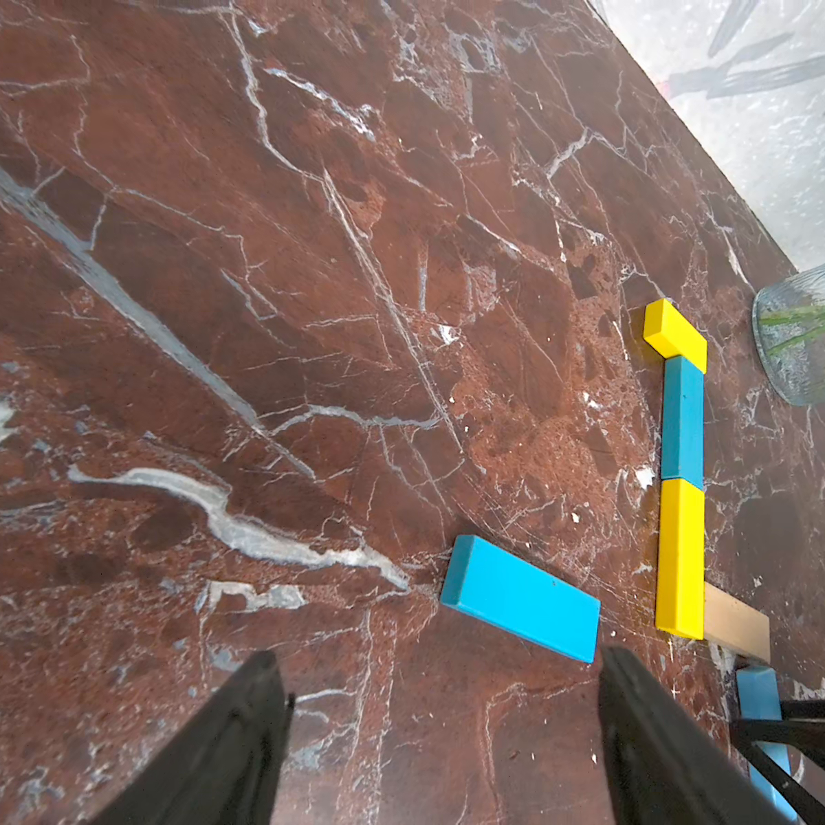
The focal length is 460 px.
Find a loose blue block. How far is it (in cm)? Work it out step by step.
Position in the image: (520, 618)
Opposite edges: (510, 632), (537, 568)
Span in pixels = √((537 − 510)² + (632 − 568)²) = 69 px
Real span ≈ 3.0 cm
Depth = focal length × real span / span in pixels = 460 × 3.0 / 69 = 20.0 cm
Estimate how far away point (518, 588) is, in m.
0.211
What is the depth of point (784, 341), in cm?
45.2
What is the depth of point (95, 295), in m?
0.156
